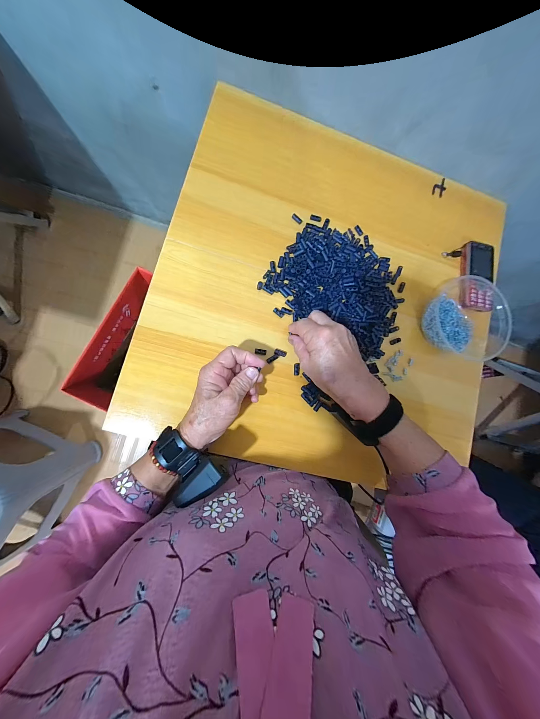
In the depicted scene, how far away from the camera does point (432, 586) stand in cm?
22.5

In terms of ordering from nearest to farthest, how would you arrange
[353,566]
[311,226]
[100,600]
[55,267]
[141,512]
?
[100,600] < [353,566] < [141,512] < [311,226] < [55,267]

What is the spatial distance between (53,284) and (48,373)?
1.003 feet

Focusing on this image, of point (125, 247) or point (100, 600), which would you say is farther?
point (125, 247)

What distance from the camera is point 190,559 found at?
7.79 inches

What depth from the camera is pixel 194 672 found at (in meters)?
0.139

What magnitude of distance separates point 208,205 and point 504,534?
550 mm

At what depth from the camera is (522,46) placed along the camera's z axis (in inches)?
12.00

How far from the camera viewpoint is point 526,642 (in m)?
0.169

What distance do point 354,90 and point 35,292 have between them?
3.390 feet

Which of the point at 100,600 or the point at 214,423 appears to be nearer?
the point at 100,600

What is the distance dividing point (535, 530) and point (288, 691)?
80.4 centimetres

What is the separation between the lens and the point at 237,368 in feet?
1.069

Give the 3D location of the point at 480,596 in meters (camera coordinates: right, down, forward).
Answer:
(0.180, 0.202, 0.197)

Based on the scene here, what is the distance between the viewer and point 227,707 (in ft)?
0.424

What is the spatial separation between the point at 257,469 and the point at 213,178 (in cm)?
46.7

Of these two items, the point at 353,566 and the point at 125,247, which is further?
the point at 125,247

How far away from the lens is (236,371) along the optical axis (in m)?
0.324

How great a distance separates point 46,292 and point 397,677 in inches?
44.75

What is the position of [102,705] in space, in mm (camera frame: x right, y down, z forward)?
(-91, 189, 126)

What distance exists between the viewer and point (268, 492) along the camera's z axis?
11.67 inches

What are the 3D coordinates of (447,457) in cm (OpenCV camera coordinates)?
(20.3, 11.2, 26.5)

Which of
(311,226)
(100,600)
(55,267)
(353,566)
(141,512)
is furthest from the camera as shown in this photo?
(55,267)
